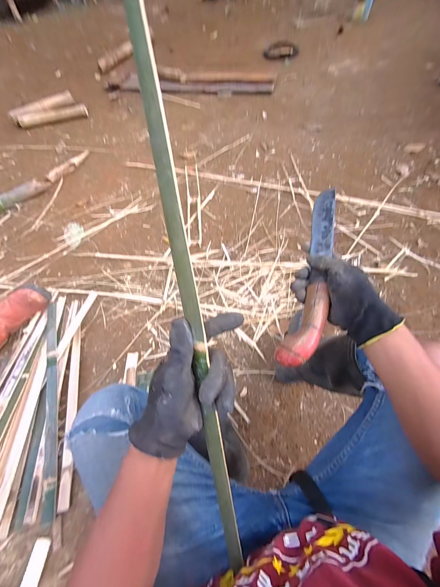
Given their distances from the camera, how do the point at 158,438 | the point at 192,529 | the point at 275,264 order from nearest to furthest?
1. the point at 158,438
2. the point at 192,529
3. the point at 275,264

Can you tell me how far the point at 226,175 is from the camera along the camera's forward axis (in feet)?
4.701

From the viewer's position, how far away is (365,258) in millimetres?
1019

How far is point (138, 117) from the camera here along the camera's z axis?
1883mm

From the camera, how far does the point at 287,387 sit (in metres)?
0.772

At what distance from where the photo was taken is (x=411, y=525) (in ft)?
1.115

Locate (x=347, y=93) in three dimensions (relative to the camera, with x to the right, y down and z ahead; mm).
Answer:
(945, -1485, 1877)

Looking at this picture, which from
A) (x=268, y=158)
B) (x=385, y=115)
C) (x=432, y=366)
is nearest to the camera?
(x=432, y=366)

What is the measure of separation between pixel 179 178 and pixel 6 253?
3.091ft

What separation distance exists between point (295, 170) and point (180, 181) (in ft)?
2.082

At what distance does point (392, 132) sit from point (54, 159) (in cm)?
217.8

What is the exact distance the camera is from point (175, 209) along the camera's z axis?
248mm

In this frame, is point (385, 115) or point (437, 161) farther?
point (385, 115)

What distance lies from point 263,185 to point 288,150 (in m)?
0.384

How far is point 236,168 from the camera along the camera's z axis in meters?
1.466

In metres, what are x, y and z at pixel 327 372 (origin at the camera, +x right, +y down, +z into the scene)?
(0.241, 0.176, 0.566)

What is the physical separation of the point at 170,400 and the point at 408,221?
133.8cm

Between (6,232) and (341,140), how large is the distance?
196.7 cm

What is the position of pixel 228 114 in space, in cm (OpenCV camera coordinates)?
(6.2, -129.3, 183.4)

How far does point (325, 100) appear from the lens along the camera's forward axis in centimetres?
185.7

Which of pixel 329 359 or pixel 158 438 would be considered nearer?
pixel 158 438

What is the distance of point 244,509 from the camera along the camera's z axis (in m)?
0.379

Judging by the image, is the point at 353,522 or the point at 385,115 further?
the point at 385,115
